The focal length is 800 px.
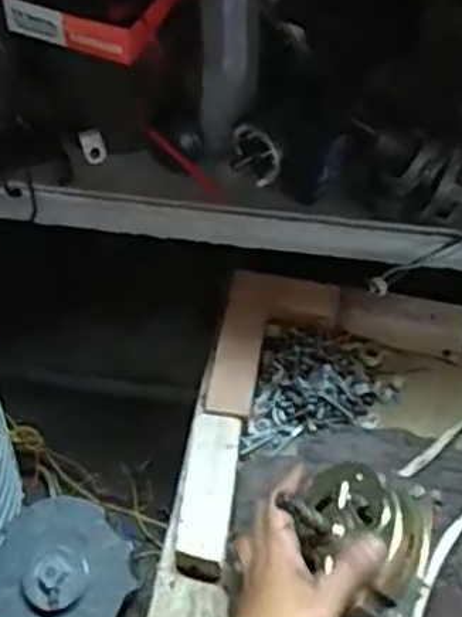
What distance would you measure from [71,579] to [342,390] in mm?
346

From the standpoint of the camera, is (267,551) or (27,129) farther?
(27,129)

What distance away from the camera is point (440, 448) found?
70.4cm

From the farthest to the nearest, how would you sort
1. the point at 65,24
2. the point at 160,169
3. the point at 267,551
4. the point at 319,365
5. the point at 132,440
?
1. the point at 132,440
2. the point at 160,169
3. the point at 319,365
4. the point at 65,24
5. the point at 267,551

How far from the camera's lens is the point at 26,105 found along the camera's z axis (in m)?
0.768

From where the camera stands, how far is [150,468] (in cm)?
107.2

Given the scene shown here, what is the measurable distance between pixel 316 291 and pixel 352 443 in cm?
15.0

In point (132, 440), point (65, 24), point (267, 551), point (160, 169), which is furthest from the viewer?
point (132, 440)

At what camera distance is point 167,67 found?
2.498ft

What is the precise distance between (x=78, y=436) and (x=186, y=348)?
19.2 cm

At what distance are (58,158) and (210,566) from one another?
41.9 centimetres

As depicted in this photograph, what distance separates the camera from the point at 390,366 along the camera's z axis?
78.4 cm

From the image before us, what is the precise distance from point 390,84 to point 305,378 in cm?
30.7

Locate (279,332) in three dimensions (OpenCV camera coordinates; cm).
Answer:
(4.6, 2.2, 77.2)

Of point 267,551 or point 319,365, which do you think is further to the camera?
point 319,365

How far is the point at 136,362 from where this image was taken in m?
1.070

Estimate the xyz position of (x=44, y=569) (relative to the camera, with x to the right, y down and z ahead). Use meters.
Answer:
(-0.188, 0.261, 0.821)

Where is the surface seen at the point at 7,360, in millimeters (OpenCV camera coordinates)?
(-301, 70, 1079)

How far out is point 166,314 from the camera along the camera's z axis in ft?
3.445

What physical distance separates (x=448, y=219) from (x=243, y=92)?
23.1cm

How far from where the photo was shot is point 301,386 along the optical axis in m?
0.726

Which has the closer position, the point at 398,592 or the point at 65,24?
the point at 398,592

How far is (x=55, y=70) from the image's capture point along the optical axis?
742 mm
